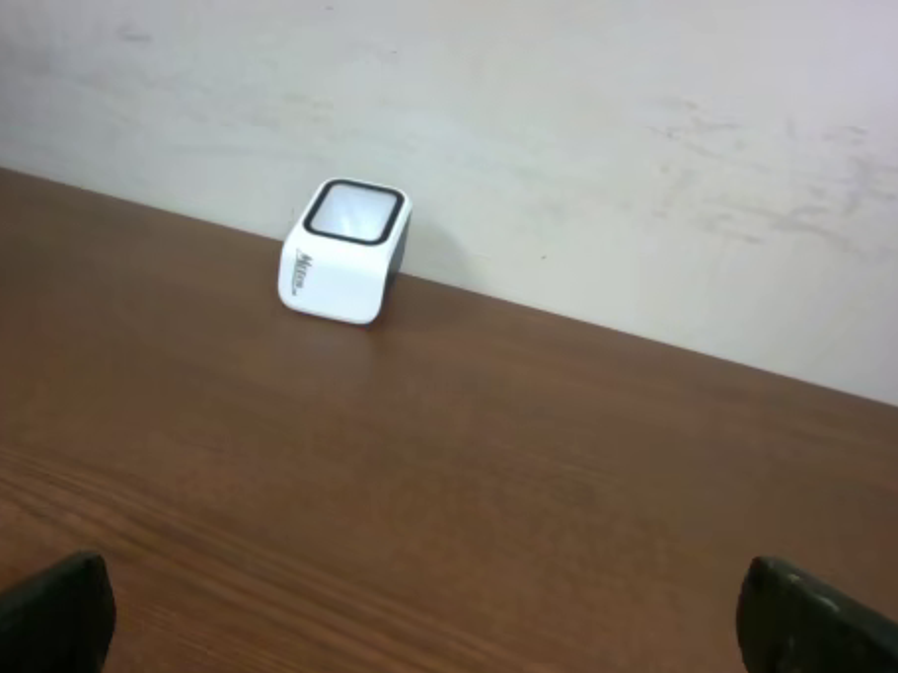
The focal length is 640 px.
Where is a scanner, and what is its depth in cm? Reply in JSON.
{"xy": [344, 249], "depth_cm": 52.6}
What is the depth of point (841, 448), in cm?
49.4
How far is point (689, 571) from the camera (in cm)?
35.4
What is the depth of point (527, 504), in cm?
38.0
